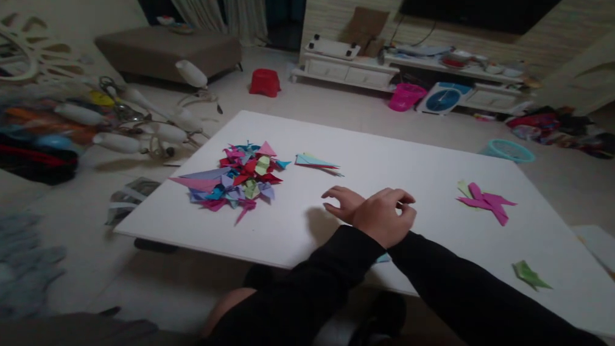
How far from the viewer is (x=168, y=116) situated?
842 mm

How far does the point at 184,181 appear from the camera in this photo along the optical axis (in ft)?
1.684

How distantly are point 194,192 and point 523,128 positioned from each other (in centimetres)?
281.6

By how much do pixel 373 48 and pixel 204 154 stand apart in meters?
1.991

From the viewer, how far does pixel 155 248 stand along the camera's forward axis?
25.28 inches

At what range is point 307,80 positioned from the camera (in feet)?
6.509

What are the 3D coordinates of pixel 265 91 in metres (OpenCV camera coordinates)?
(-0.362, -0.913, 1.572)

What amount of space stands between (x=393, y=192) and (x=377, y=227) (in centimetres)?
7.5

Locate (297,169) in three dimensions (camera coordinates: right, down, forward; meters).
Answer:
(-0.032, -0.015, 0.595)

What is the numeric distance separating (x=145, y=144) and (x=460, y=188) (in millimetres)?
1611

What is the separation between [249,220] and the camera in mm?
470

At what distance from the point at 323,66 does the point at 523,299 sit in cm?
203.8

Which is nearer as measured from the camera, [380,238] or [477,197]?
[380,238]

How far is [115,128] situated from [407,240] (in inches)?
62.61

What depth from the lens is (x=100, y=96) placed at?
1148 mm

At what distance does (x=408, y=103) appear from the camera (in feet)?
5.962

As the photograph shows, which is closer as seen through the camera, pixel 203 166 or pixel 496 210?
pixel 203 166

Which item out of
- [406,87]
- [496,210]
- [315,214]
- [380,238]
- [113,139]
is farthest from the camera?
[406,87]

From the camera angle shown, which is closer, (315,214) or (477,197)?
(315,214)

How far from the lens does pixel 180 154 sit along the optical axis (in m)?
1.096

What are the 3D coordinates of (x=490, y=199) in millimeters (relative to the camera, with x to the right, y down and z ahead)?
(604, 115, 644)

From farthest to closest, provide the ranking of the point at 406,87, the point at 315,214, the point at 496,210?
the point at 406,87 → the point at 496,210 → the point at 315,214

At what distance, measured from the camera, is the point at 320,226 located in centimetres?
48.1
